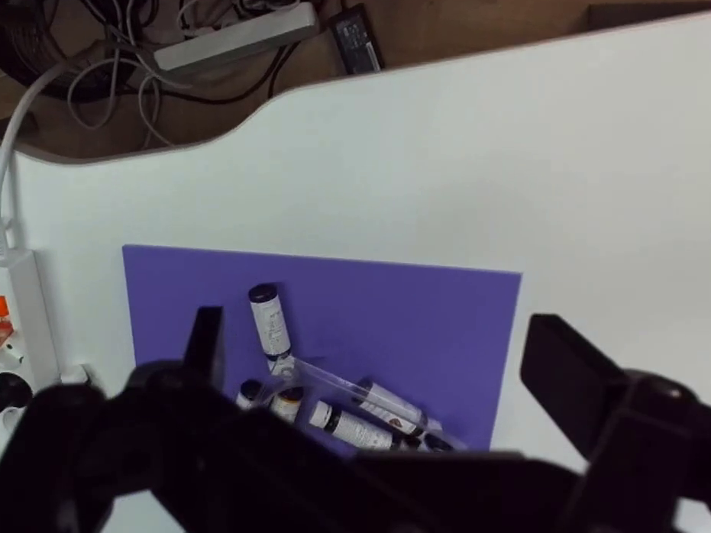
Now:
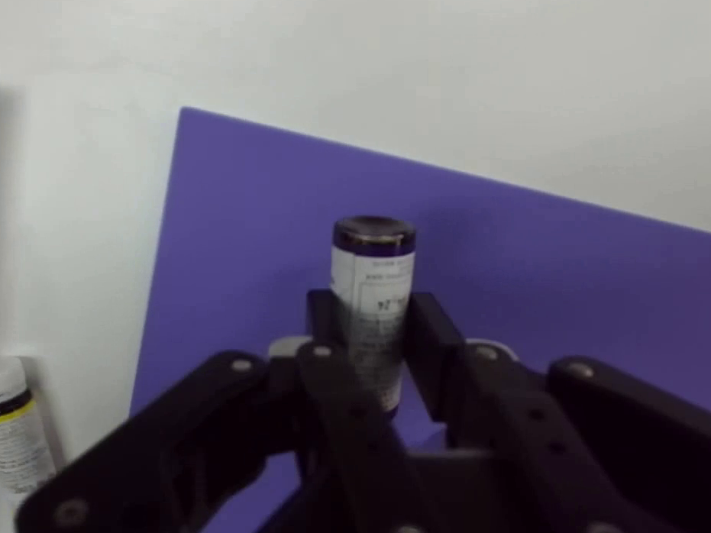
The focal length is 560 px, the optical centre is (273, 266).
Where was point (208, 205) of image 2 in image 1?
[145, 285]
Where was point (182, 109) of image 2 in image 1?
[124, 246]
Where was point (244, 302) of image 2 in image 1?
[174, 326]
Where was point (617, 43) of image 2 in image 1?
[302, 191]
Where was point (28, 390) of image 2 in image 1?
[88, 379]
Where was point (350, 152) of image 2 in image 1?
[201, 254]
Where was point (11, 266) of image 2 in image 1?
[66, 325]
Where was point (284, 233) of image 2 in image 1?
[183, 293]
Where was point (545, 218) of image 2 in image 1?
[296, 269]
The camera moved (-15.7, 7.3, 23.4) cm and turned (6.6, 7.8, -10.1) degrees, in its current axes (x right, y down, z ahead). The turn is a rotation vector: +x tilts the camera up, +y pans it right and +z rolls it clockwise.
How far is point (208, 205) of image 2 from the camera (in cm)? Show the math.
Match in image 1: (145, 285)
Lens distortion: small
With the camera's turn undone = (145, 285) rotated by (-6.6, -7.8, 10.1) degrees = (53, 321)
Shift in x = 53 - 208 = -155 px
Pixels from centre = 53 - 273 = -220 px
Depth = (focal length × move right - pixels from centre × move ahead) / shift = (560 × (-15.7) - (-220) × 23.4) / (-155) = (-8792 - (-5148)) / (-155) = -3644 / (-155) = 23.5 cm
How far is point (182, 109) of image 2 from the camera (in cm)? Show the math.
Match in image 1: (124, 246)
Lens distortion: small
With the camera's turn undone = (124, 246) rotated by (-6.6, -7.8, 10.1) degrees = (40, 277)
Shift in y = 277 - 109 = 168 px
Pixels from centre = 277 - 266 = 11 px
Depth = (focal length × move down - pixels from centre × move ahead) / shift = (560 × 7.3 - 11 × 23.4) / 168 = (4088 - 257.4) / 168 = 3830.6 / 168 = 22.8 cm
